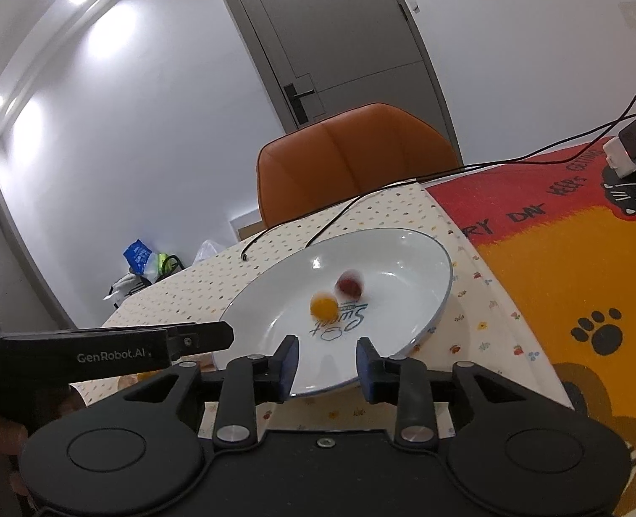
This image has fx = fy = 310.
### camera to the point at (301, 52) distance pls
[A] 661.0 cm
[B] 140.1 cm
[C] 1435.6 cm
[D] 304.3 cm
B

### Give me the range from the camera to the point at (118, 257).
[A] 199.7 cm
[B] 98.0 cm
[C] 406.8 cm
A

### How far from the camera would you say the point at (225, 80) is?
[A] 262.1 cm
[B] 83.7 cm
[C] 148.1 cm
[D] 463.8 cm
C

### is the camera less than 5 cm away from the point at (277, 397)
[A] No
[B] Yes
A

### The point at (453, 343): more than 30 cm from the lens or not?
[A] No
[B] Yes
A

